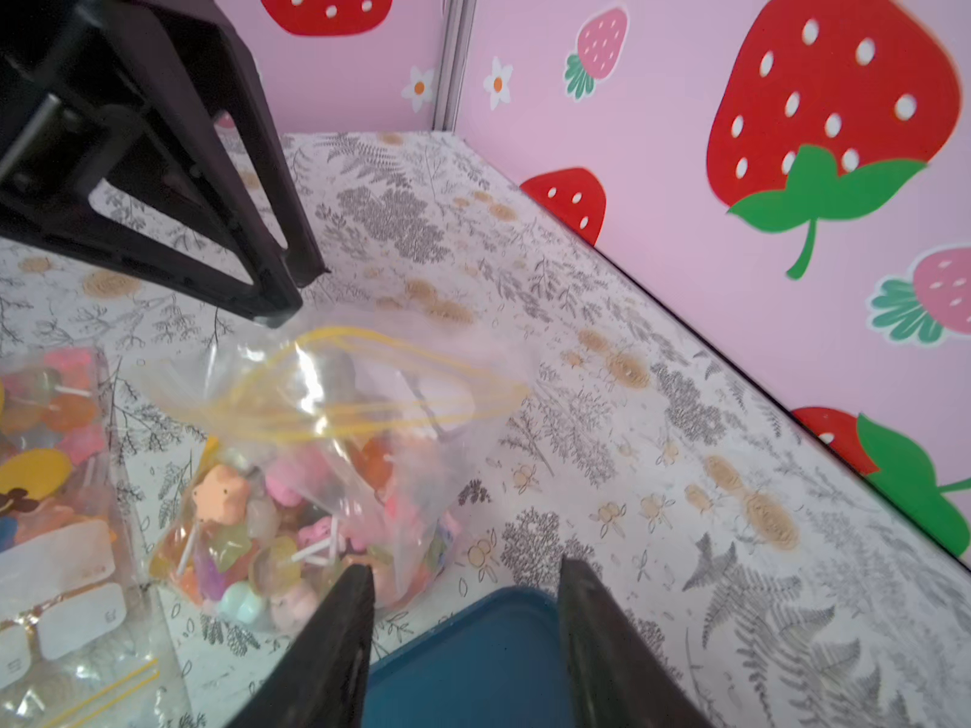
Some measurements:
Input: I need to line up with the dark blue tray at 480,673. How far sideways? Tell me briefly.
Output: 7 mm to the right or so.
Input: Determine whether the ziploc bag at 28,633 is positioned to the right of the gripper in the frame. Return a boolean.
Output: false
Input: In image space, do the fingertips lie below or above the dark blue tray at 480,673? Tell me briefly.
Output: In the frame, the fingertips are above the dark blue tray at 480,673.
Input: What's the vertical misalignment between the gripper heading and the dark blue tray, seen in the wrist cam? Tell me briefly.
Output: Go 129 mm down.
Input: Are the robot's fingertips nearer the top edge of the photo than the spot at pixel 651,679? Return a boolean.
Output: True.
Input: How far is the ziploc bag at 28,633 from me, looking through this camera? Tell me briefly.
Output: That's 168 mm.
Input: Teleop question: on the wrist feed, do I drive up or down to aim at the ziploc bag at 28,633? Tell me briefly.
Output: Head down to aim at the ziploc bag at 28,633.
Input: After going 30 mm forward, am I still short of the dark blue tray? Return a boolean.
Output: true
